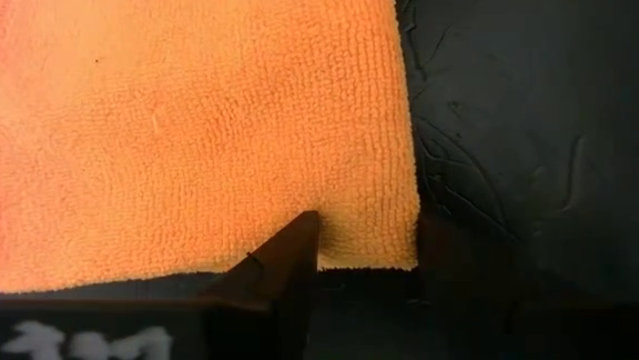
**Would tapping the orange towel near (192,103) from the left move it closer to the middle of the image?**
Yes

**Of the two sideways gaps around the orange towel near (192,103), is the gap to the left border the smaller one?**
Yes

